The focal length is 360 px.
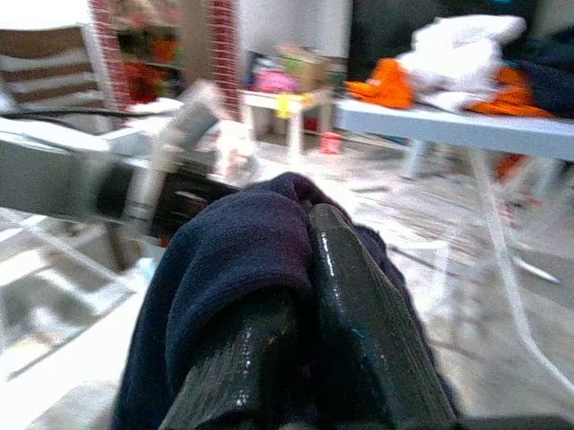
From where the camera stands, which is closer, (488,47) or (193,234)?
(193,234)

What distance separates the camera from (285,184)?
0.334ft

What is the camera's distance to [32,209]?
0.238m

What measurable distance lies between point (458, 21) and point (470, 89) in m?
0.178

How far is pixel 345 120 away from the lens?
0.756 metres

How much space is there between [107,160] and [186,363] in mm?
216

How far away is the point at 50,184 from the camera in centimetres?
23.7

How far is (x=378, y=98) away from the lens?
0.744 meters

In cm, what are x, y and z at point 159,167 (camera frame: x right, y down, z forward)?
(-7.7, -2.6, 22.0)

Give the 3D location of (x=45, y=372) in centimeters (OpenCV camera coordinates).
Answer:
(-66.1, 44.2, 99.7)

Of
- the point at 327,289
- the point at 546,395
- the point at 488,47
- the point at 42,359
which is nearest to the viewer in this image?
the point at 327,289

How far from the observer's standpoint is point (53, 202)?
0.241m

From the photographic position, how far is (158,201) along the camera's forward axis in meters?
0.220

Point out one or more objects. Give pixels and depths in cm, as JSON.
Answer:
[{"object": "cloth", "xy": [242, 261], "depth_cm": 6.3}]

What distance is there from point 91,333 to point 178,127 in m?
1.110

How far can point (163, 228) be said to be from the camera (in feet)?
0.721

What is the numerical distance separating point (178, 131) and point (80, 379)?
1.028 metres

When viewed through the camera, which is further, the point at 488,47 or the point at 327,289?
the point at 488,47
